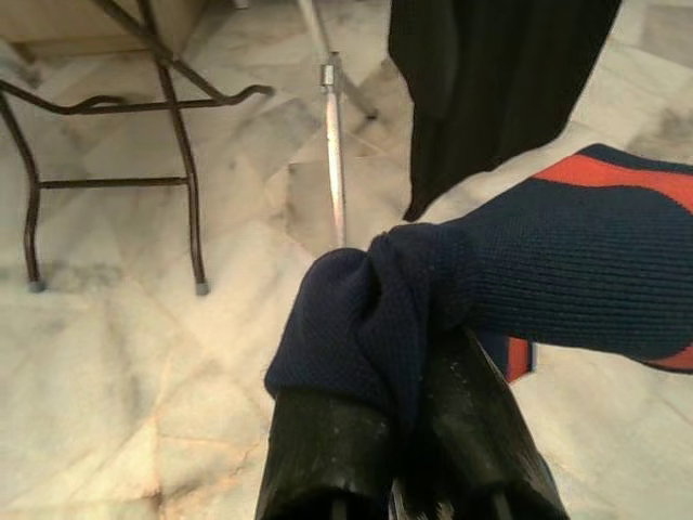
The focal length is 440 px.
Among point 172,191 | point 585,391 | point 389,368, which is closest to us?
point 389,368

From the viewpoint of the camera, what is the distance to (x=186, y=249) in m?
0.970

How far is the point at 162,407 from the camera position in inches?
31.75

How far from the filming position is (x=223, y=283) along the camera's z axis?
0.917 meters

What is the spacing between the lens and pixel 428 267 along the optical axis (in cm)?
6.5

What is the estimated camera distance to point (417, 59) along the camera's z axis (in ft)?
1.481

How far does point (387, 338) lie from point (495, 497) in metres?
0.031

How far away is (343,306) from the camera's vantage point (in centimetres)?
6.5

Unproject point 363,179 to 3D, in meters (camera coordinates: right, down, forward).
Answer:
(0.030, -0.189, 1.006)

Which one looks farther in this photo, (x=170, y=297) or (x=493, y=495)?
(x=170, y=297)

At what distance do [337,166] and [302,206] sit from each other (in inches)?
8.90

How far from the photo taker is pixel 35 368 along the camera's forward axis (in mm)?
882

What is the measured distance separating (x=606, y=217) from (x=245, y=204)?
98.8cm

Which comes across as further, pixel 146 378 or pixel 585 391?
pixel 146 378

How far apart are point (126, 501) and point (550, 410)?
2.439 ft

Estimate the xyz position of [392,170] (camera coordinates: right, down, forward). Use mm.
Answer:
(98, -210, 1009)

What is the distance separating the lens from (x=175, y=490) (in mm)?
736

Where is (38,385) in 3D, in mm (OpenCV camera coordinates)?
(-633, 252, 865)

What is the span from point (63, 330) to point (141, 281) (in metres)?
0.190

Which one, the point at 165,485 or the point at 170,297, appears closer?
the point at 165,485

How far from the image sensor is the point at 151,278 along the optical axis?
94.5 cm

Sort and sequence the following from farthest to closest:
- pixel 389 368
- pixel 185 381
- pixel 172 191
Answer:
pixel 172 191 > pixel 185 381 > pixel 389 368
